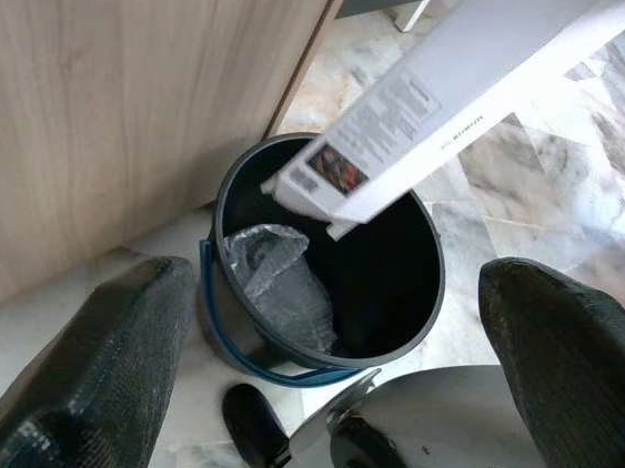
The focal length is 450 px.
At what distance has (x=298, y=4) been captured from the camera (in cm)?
39.6

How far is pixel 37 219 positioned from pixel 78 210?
0.04m

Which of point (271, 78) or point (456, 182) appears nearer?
point (271, 78)

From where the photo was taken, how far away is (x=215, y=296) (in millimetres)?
488

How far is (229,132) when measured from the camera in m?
0.52

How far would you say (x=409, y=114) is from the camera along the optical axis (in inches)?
13.20

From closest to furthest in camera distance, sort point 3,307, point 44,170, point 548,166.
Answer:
point 44,170
point 3,307
point 548,166

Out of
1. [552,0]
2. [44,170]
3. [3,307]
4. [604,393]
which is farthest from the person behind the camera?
[3,307]

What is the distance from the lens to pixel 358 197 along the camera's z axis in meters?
0.39

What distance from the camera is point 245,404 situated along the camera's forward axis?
0.65 meters

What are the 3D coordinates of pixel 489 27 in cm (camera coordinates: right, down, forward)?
(11.3, -13.3, 29.3)

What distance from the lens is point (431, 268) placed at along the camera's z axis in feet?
1.86

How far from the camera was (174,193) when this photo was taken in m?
0.56

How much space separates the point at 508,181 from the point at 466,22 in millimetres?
986

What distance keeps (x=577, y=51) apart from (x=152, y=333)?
1.088 ft

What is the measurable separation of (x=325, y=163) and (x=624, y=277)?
1.18 metres

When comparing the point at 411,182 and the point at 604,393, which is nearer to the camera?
the point at 604,393

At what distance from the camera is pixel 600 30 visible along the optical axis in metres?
0.29

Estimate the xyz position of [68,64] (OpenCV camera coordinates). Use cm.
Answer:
(-15.6, -10.8, 28.5)

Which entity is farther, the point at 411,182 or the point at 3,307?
the point at 3,307

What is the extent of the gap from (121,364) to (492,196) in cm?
117.3

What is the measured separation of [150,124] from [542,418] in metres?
0.39

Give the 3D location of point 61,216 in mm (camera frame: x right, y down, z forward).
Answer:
(-246, -17, 436)
